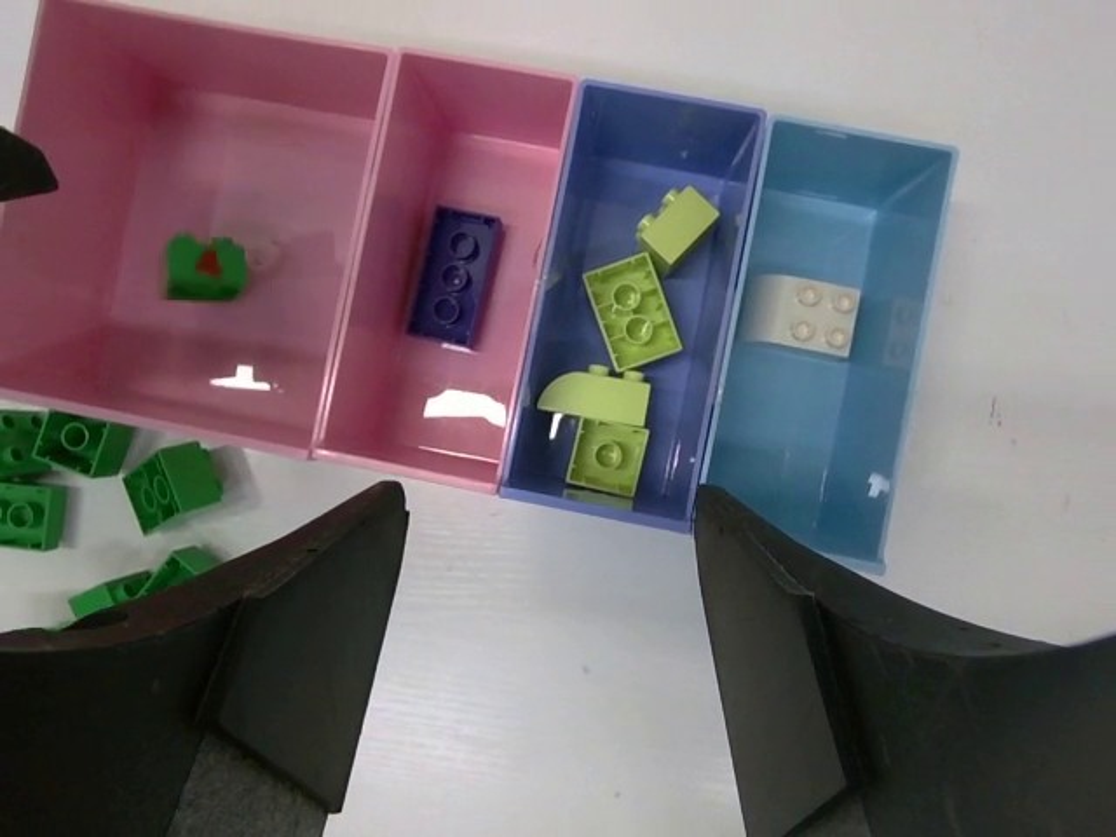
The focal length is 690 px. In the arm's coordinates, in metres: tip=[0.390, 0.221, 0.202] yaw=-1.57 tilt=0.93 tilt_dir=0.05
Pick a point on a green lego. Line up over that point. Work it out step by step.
Green lego: at (668, 234)
Going straight down, the gripper lands at: (587, 478)
Offset right in the picture ~ 0.037 m
Offset up in the picture ~ 0.106 m
Picture right, in the arm's axes = (cos(yaw), sin(yaw)) = (cos(-1.57), sin(-1.57)) = (0.001, -1.000)
Picture up, in the arm's axes = (-sin(yaw), cos(yaw)) = (1.000, 0.001)
Move = offset right * picture right + offset up * picture up = 0.037 * (0.001, -1.000) + 0.106 * (1.000, 0.001) = (0.106, -0.037) m
Goal = tip + move = (0.390, 0.221) + (0.106, -0.037) = (0.496, 0.184) m
Distance to move = sqrt(0.106**2 + (-0.037)**2) = 0.112 m
Lined up before moving (within 0.02 m)? 0.112 >= 0.02, so no
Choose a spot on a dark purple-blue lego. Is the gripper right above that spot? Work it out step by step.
Dark purple-blue lego: at (459, 265)
Going straight down, the gripper lands at: (587, 478)
Offset right in the picture ~ -0.059 m
Offset up in the picture ~ 0.099 m
Picture right, in the arm's axes = (cos(yaw), sin(yaw)) = (cos(-1.57), sin(-1.57)) = (0.001, -1.000)
Picture up, in the arm's axes = (-sin(yaw), cos(yaw)) = (1.000, 0.001)
Move = offset right * picture right + offset up * picture up = -0.059 * (0.001, -1.000) + 0.099 * (1.000, 0.001) = (0.099, 0.059) m
Goal = tip + move = (0.390, 0.221) + (0.099, 0.059) = (0.489, 0.280) m
Distance to move = sqrt(0.099**2 + 0.059**2) = 0.115 m
Lined up (within 0.02 m)? 0.115 >= 0.02, so no
